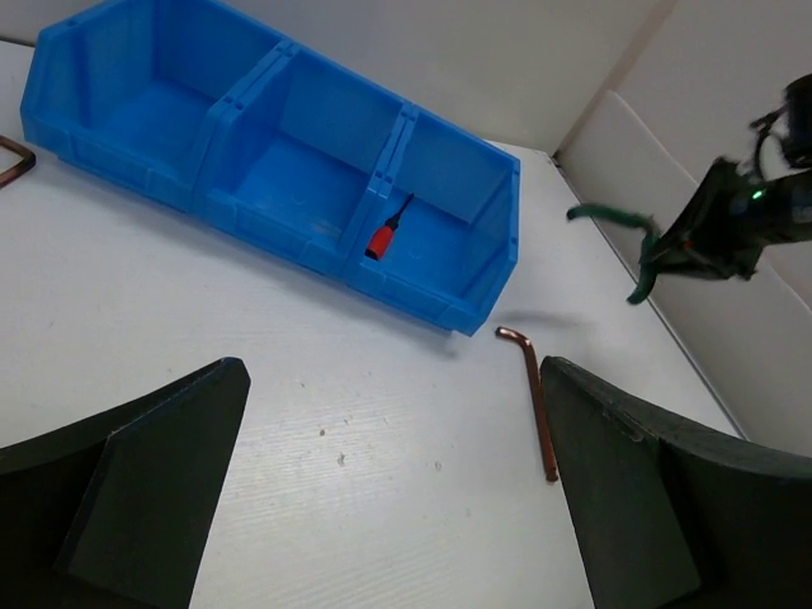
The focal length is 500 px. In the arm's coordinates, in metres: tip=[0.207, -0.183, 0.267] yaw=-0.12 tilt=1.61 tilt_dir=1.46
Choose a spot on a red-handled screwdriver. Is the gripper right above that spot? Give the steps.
Red-handled screwdriver: at (387, 231)
Going straight down, the gripper lands at: (245, 574)
Gap right in the image ≈ 0.082 m
Gap up in the image ≈ 0.362 m
Image right, in the arm's axes = (cos(yaw), sin(yaw)) = (cos(-0.12), sin(-0.12)) = (0.993, -0.120)
Image up, in the arm's axes = (-sin(yaw), cos(yaw)) = (0.120, 0.993)
Move = gap right × image right + gap up × image up = 0.082 × (0.993, -0.120) + 0.362 × (0.120, 0.993) = (0.125, 0.350) m
Target = tip + move = (0.207, -0.183) + (0.125, 0.350) = (0.332, 0.167) m
Distance to move = √(0.125² + 0.350²) = 0.372 m
Lined up (within 0.02 m)? 0.372 ≥ 0.02, so no
